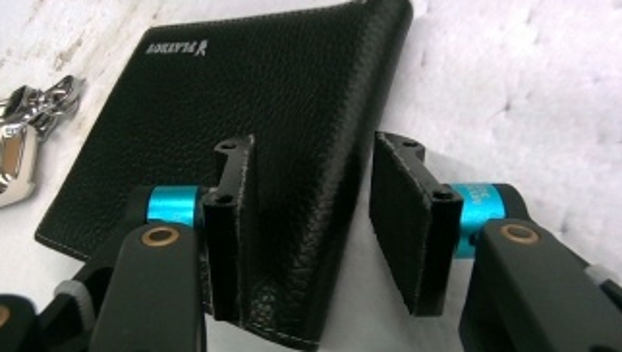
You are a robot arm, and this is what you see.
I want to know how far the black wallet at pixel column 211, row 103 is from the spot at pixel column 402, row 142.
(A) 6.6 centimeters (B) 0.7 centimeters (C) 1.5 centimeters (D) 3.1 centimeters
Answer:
A
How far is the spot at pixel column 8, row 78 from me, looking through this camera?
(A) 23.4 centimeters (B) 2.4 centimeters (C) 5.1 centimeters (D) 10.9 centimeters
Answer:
A
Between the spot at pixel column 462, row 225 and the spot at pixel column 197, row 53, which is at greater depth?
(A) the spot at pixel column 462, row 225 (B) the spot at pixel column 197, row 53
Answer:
B
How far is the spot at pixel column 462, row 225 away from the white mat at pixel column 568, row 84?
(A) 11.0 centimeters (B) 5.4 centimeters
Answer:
B
